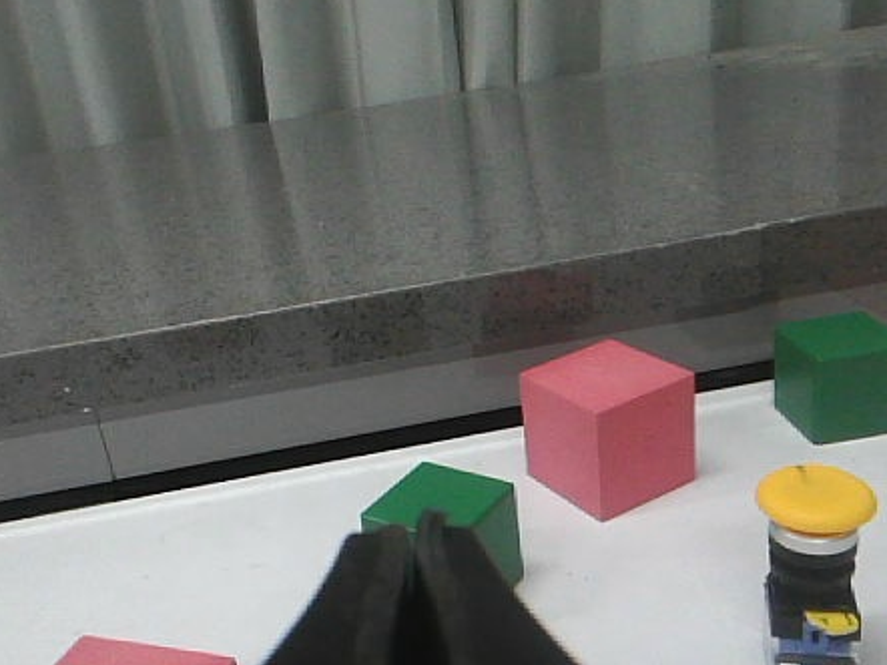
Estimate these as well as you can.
**Question:** Which direction, left or right, would the pink cube seen at x=609, y=410 need to go to end up on the other side of the green cube seen at x=474, y=501 as seen by the camera?
**Answer:** Left

**Question:** In the camera image, is it false that the pink cube seen at x=609, y=410 isn't on the green cube seen at x=474, y=501's left?
**Answer:** No

